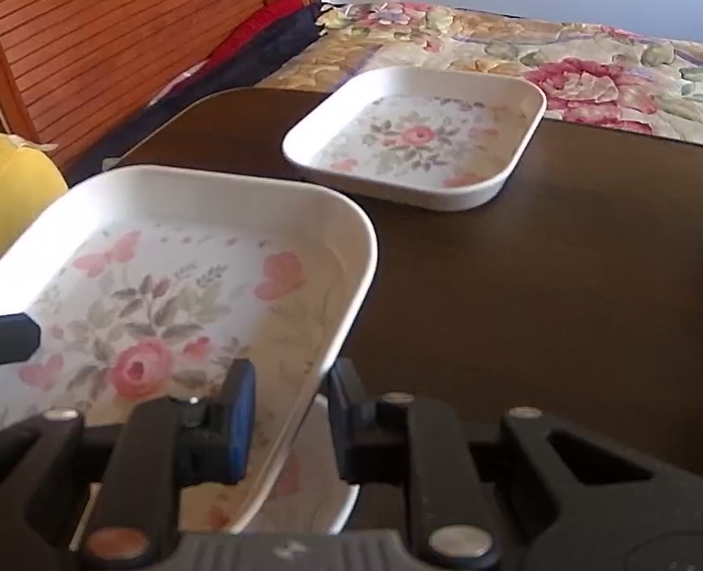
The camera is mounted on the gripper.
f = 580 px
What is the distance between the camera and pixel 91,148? about 89.3 cm
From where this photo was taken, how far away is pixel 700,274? about 24.4 cm
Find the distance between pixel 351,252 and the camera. about 16.9 cm
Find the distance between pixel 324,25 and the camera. about 120.8 cm
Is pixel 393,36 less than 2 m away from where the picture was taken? yes
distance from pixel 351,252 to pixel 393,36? about 111.0 cm
